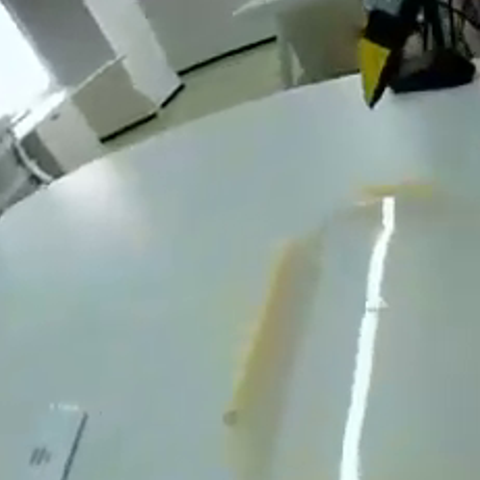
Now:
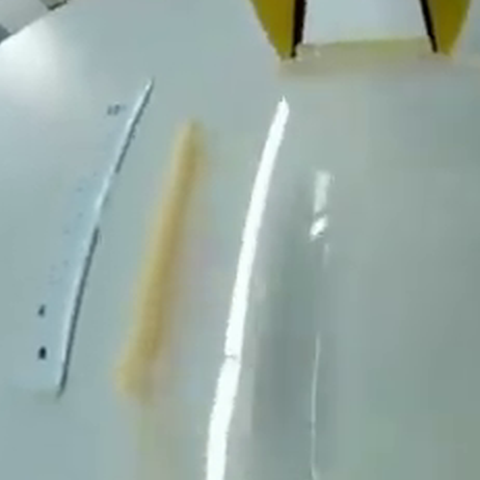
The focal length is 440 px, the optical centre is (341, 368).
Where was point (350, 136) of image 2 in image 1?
out of view
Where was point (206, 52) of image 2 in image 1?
[147, 388]
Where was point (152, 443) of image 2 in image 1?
out of view
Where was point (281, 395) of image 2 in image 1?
out of view
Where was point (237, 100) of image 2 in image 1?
out of view
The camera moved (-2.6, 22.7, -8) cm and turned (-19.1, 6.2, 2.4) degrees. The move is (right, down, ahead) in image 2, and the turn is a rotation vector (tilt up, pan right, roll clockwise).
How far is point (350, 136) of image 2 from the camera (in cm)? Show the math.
In image 1: out of view, so can't triangulate
Depth by eye ≈ 25.5 cm
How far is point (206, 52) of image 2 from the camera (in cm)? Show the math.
In image 1: (147, 388)
Lens distortion: too large to triangulate
Depth by eye ≈ 31.4 cm
